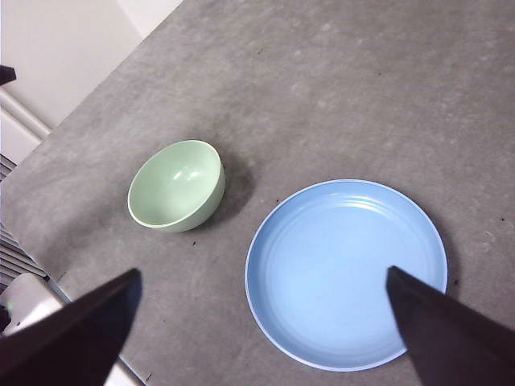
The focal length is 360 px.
Let me know if the plate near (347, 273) or the bowl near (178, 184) is nearer to the fingertips.
1) the bowl
2) the plate
2)
